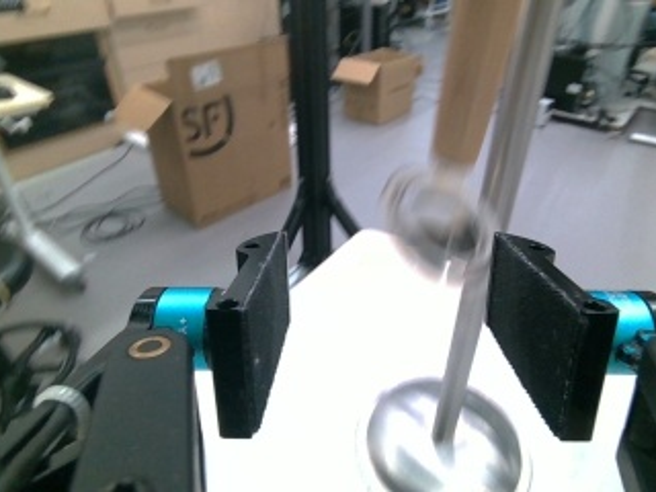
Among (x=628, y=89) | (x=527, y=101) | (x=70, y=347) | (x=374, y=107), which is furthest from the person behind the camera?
(x=628, y=89)

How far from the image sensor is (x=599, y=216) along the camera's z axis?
1.800 m

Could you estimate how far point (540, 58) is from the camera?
20.3 cm

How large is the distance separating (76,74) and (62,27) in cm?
23.1

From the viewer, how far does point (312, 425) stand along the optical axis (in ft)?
1.302

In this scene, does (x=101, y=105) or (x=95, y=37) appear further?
(x=101, y=105)

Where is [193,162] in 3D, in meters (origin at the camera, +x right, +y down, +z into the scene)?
(-0.481, -0.299, 1.621)

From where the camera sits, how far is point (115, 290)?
1487 millimetres

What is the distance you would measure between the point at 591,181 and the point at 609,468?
2.039m

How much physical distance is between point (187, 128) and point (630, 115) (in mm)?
2637

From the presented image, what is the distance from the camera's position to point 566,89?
261.8cm

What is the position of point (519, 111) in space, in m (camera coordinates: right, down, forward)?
(0.093, -0.065, 0.212)

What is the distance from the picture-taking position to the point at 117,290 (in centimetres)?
148.7

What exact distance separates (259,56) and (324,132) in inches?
20.14

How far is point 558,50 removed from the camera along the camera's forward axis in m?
2.627

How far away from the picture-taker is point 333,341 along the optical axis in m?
0.479

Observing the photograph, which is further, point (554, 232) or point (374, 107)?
point (374, 107)

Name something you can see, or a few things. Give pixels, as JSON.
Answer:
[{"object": "wooden-handled utensil", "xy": [474, 70]}]
